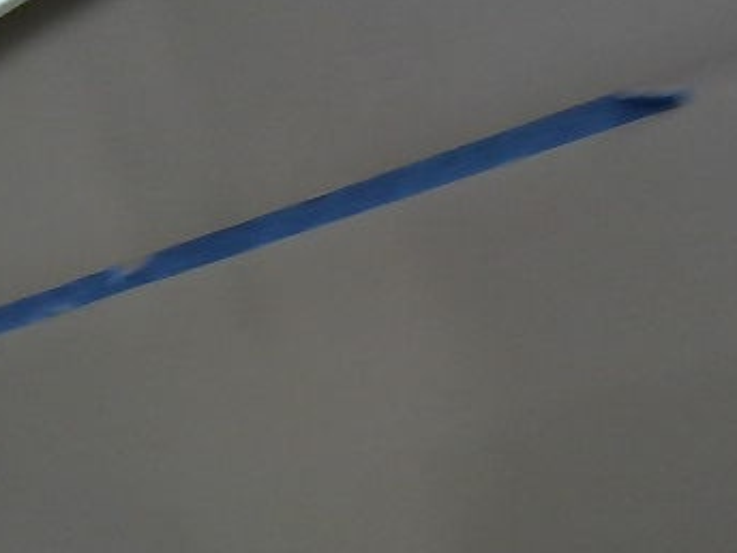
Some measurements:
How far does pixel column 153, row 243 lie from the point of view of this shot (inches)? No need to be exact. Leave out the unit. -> 14
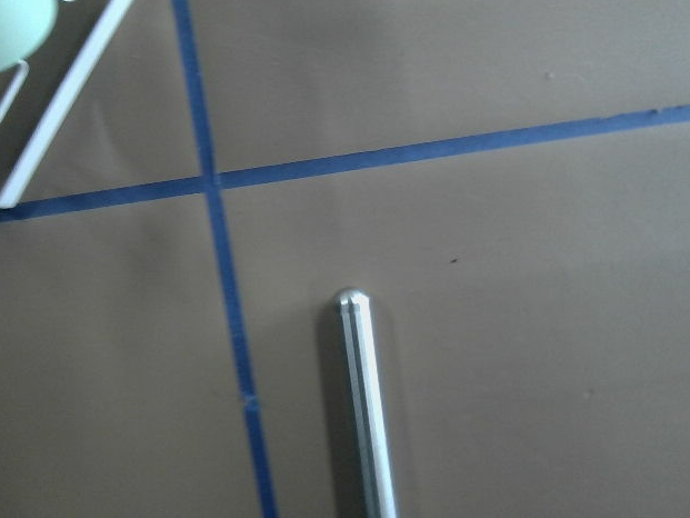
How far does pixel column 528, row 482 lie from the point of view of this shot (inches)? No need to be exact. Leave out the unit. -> 12
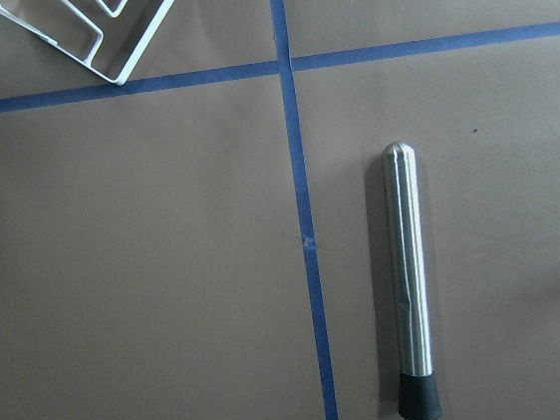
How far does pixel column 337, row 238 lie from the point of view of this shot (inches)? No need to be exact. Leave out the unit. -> 14
